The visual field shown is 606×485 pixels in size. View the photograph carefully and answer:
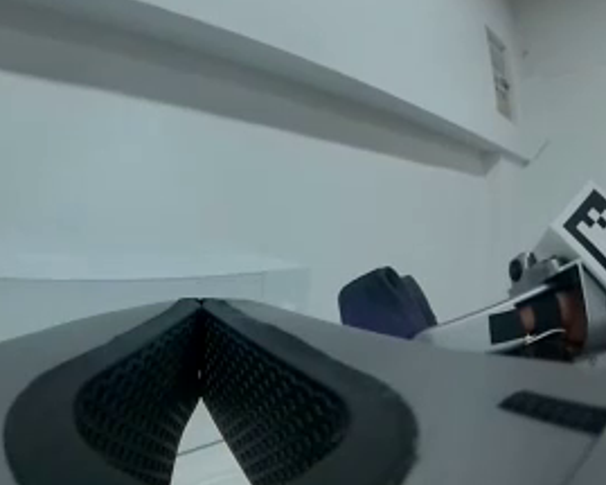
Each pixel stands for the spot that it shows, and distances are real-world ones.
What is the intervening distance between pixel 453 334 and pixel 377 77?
97.3 cm

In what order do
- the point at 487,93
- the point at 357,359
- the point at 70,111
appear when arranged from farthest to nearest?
the point at 487,93, the point at 70,111, the point at 357,359

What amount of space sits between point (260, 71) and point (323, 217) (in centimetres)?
50.6

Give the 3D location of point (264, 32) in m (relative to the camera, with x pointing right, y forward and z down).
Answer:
(-0.069, 0.701, -0.489)

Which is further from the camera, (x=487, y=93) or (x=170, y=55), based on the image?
(x=487, y=93)

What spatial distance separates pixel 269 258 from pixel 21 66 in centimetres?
80.4

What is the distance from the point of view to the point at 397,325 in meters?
0.278

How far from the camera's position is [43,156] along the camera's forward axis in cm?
54.2

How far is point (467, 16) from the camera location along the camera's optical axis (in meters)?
1.632

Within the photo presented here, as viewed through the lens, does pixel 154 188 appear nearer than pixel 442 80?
Yes

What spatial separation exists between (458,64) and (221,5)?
4.352 ft

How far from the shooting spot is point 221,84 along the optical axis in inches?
31.97

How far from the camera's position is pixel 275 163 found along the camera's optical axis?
0.971 metres

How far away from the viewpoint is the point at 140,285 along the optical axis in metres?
0.343

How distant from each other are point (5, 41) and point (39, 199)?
0.355 m

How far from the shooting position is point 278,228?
1008mm

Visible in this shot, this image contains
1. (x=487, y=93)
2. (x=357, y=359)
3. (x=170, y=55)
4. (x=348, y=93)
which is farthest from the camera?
(x=487, y=93)

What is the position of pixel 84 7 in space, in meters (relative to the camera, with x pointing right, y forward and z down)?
(-0.430, 0.476, -0.464)

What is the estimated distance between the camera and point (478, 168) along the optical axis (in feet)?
6.877

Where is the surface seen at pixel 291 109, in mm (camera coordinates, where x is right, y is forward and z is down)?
(-22, 993, -399)

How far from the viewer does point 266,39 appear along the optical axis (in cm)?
70.8

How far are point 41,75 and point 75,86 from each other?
0.260 ft

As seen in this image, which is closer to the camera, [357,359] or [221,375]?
[357,359]
